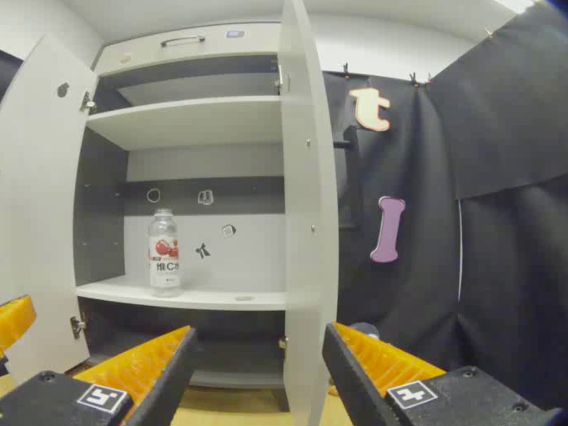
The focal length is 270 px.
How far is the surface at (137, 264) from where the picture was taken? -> The camera is 28.0 in from the surface at (137, 264).
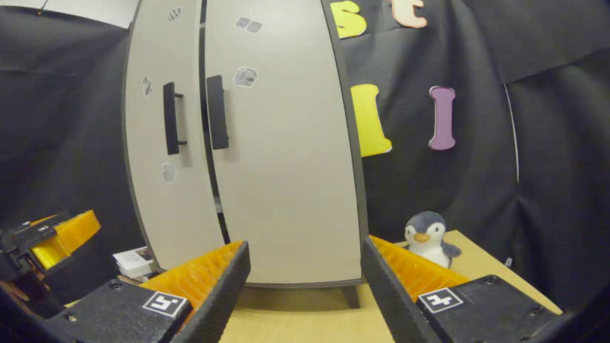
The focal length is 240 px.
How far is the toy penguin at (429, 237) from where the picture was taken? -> The camera is 21.4 in from the toy penguin at (429, 237).
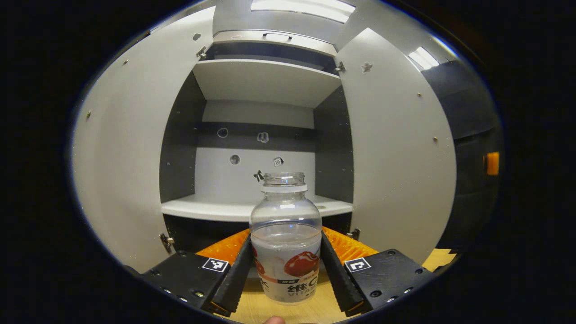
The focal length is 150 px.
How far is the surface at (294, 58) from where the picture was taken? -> The camera is 16.3 in from the surface at (294, 58).
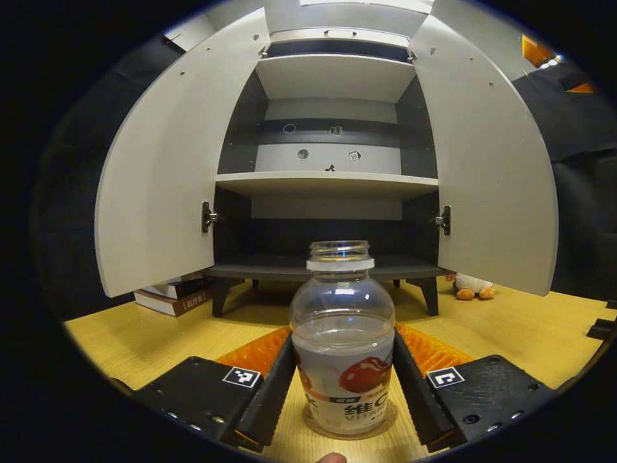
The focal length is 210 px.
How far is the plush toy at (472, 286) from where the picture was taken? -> The camera is 15.0 in from the plush toy at (472, 286).
